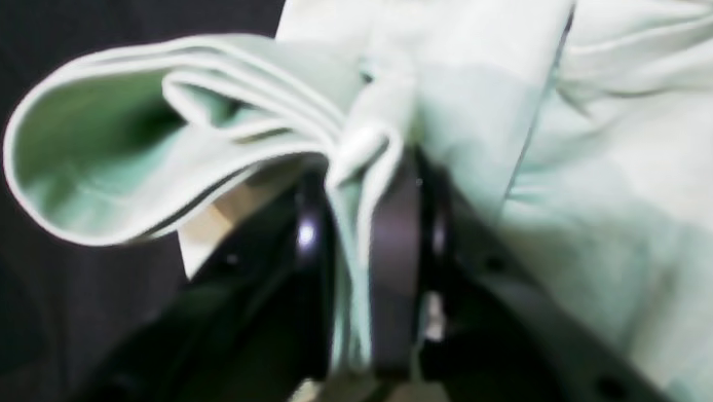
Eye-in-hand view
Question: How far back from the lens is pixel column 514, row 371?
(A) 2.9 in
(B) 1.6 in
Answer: A

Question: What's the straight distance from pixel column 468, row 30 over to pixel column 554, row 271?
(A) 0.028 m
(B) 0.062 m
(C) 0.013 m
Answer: B

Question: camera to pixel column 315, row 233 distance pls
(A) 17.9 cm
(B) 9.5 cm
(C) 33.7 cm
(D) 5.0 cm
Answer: B

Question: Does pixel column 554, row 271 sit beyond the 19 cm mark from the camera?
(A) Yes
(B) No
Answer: B

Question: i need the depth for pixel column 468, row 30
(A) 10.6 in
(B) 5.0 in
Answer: B

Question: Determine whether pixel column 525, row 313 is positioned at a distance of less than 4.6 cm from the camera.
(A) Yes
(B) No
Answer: B

